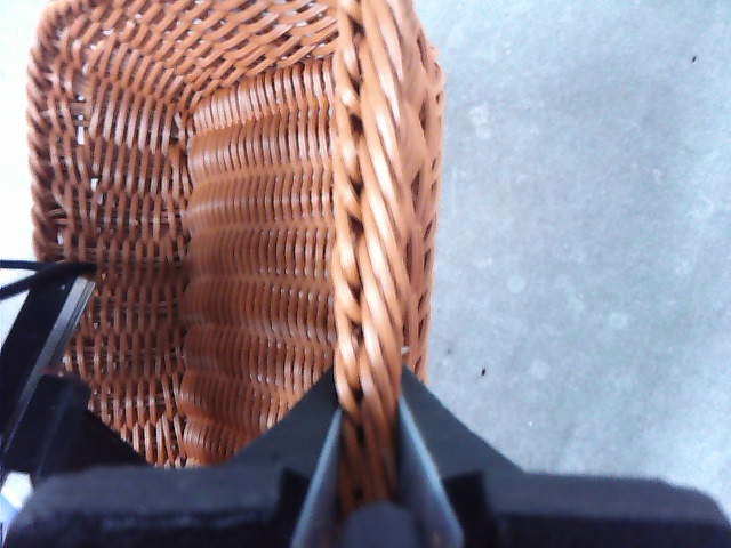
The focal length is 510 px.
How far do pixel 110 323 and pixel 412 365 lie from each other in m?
0.156

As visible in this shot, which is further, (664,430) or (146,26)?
(664,430)

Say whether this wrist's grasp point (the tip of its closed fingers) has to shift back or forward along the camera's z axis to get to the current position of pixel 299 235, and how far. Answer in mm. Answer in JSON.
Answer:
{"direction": "forward", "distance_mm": 75}

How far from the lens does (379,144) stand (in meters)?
0.101

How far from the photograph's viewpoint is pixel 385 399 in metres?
0.100

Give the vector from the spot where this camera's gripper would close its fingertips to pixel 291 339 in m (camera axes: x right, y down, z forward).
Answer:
(-0.032, 0.001, 0.068)

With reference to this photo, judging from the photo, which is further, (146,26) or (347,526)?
(146,26)

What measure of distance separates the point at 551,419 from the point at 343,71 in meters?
0.264

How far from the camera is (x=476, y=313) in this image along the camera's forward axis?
333mm

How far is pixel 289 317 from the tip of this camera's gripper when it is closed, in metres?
0.079

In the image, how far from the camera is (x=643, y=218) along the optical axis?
1.039 ft

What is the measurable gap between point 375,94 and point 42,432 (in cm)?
17.2

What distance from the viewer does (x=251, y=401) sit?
0.215 m

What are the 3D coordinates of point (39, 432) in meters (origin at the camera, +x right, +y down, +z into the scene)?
(-0.120, 0.057, 0.184)

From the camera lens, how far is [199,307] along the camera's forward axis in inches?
9.84

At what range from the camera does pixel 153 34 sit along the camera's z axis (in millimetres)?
214

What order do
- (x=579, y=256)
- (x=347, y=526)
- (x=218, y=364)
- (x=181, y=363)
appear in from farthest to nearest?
1. (x=579, y=256)
2. (x=181, y=363)
3. (x=218, y=364)
4. (x=347, y=526)

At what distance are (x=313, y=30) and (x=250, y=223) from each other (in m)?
0.084

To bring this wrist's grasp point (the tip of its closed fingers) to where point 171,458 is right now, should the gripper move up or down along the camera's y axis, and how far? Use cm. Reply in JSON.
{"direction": "down", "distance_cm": 6.2}

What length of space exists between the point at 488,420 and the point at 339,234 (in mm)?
246

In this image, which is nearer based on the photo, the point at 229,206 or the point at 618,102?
the point at 229,206

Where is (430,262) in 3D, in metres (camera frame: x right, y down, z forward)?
(0.018, -0.003, 0.162)

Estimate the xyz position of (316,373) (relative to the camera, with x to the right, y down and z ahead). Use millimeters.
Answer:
(-21, 38, 190)

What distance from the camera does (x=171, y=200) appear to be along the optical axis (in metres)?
0.260

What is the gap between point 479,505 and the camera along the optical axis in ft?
0.204

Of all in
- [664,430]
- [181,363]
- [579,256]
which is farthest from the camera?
[579,256]

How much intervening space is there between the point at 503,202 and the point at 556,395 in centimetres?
12.8
